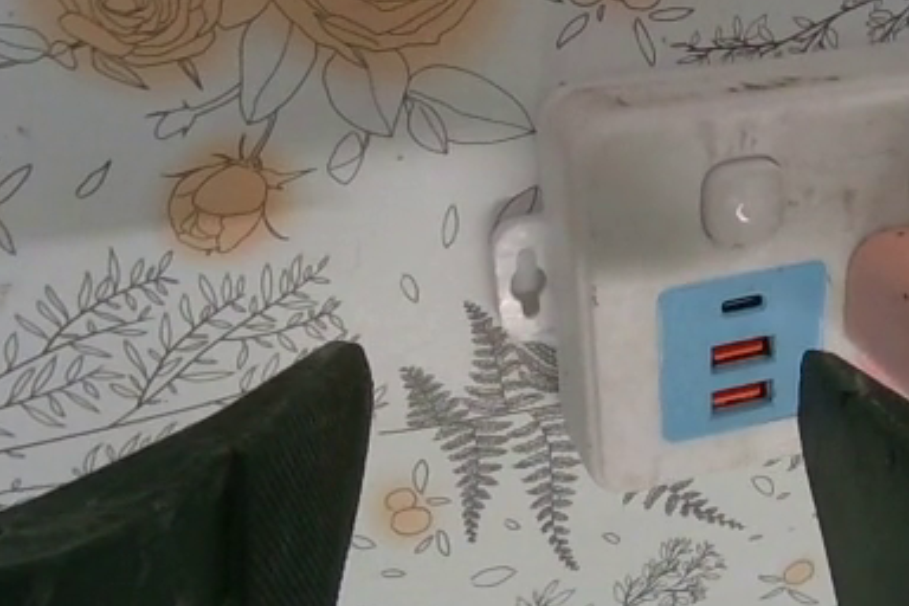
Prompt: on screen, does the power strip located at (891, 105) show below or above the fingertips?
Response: above

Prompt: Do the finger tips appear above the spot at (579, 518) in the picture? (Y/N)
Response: Y

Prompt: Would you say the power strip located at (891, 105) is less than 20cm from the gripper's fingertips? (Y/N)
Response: Y

